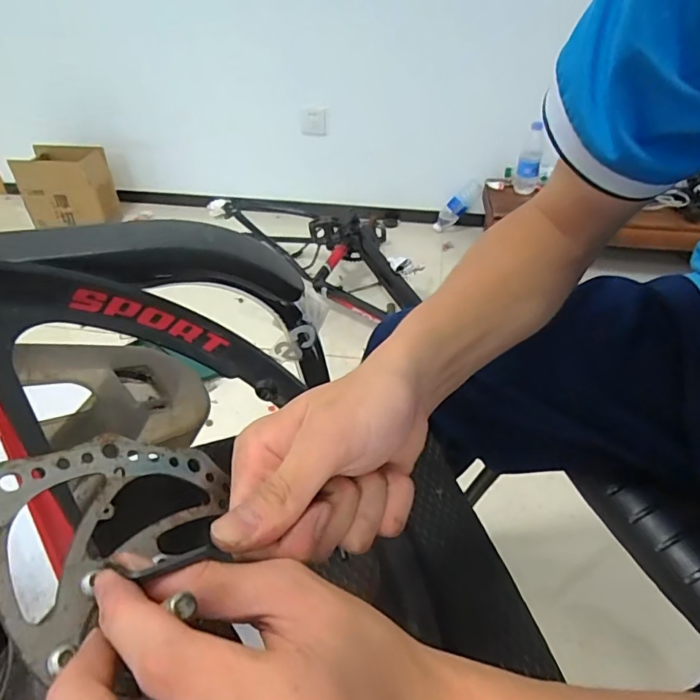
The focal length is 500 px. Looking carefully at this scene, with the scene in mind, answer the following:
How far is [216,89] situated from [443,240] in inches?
34.17

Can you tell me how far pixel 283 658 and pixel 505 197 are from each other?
158.6 centimetres

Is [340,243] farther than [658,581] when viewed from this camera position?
Yes

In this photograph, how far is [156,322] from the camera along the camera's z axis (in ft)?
1.069

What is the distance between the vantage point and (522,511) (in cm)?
93.4

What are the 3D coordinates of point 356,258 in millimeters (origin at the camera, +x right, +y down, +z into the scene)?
(19, -276, 1490)

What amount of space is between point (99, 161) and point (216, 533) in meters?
1.863

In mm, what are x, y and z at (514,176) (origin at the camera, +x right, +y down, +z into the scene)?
(512, -539, 1539)

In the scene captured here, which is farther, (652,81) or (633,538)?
(633,538)

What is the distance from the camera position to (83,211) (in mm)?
1763

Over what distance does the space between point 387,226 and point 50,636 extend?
1741 millimetres

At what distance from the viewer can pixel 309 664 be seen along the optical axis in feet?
0.462

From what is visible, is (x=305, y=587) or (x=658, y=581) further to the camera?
(x=658, y=581)

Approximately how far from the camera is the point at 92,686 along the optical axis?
5.28 inches

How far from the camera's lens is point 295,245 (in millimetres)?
1606

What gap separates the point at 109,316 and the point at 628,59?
1.069ft

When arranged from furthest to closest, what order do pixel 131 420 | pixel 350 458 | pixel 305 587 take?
pixel 131 420
pixel 350 458
pixel 305 587

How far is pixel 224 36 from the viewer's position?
1305 mm

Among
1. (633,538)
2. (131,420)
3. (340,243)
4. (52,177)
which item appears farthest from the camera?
(52,177)

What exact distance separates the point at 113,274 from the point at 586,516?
89.7 cm

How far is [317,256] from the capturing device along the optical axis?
1.538 m

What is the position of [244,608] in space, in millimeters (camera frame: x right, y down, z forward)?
(-37, 91, 174)

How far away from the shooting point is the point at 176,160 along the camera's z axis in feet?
6.152
